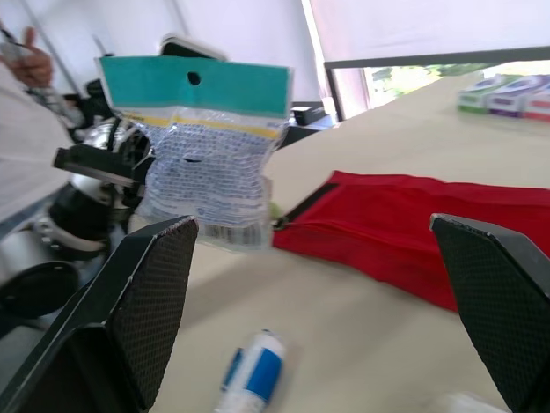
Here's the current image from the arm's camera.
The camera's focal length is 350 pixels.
Need depth of the surface at (395, 37) from the camera.
(A) 187 centimetres
(B) 48 centimetres
(C) 95 centimetres
=> (C) 95 centimetres
Depth to the surface at (494, 317), please.
(A) 7 centimetres
(B) 2 centimetres
(C) 4 centimetres
(D) 12 centimetres
=> (A) 7 centimetres
Estimate depth: the surface at (158, 352).
(A) 1 centimetre
(B) 2 centimetres
(C) 7 centimetres
(D) 3 centimetres
=> (C) 7 centimetres
Straight-line distance, the surface at (395, 37) to the surface at (520, 202)?
(A) 292 centimetres
(B) 152 centimetres
(C) 79 centimetres
=> (C) 79 centimetres
what depth is the surface at (512, 398) at
(A) 7 centimetres
(B) 4 centimetres
=> (A) 7 centimetres
